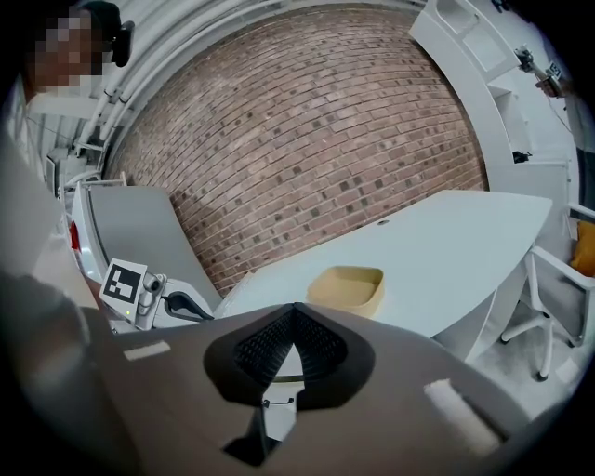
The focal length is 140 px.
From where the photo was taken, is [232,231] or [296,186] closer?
[296,186]

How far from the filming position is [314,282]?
1.156 ft

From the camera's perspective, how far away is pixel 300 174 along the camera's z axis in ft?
2.181

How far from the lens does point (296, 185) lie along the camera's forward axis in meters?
0.681

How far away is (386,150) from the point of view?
0.586 metres

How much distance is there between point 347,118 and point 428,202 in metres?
0.578

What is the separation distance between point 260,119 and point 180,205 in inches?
29.30

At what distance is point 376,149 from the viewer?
0.591 meters

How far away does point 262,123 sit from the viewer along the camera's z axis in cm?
61.0

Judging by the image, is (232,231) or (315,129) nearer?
(315,129)

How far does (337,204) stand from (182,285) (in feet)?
2.212

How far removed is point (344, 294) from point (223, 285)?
2.906 ft

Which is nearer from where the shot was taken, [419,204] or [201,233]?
[419,204]

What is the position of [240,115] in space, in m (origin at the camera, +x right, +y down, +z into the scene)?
(-0.323, -0.664, 0.605)

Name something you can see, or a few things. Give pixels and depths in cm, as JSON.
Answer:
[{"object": "tray", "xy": [346, 288], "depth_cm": 33.1}]

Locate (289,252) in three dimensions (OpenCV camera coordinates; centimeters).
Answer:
(-5.0, 9.5, 77.4)

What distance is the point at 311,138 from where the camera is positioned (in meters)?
0.614

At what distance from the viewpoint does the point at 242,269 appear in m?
0.835
